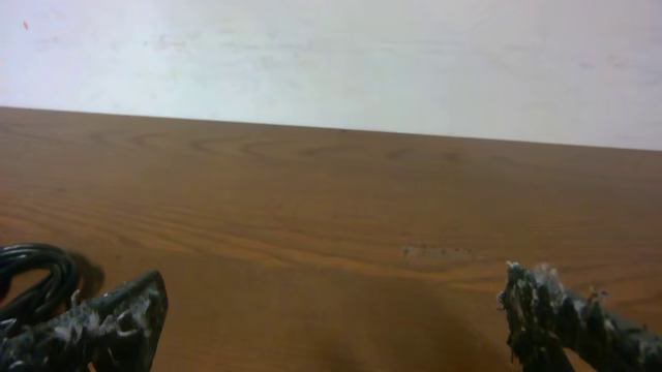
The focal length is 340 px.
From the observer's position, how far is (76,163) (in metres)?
0.51

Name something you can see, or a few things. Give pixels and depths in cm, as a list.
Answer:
- pale wall (331,62): 56.4 cm

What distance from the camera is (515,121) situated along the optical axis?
560 millimetres

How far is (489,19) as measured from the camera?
49.3cm

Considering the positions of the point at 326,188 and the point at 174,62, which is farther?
the point at 174,62

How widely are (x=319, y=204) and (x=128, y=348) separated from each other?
343mm

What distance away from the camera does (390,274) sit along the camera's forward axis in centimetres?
32.3

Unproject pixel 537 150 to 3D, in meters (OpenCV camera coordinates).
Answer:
(0.344, -0.056, 0.548)

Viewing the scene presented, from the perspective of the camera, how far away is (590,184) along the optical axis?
1.511ft

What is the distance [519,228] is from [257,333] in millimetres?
306

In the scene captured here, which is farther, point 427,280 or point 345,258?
point 345,258

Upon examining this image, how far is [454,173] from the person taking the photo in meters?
0.49

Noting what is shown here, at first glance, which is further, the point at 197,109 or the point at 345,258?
the point at 197,109

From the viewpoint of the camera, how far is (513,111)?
1.810ft

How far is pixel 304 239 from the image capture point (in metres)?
0.37

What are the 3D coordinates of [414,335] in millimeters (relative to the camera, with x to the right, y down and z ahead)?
(69, 122, 269)

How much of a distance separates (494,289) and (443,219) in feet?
0.35

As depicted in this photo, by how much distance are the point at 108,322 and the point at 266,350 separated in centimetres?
21.3
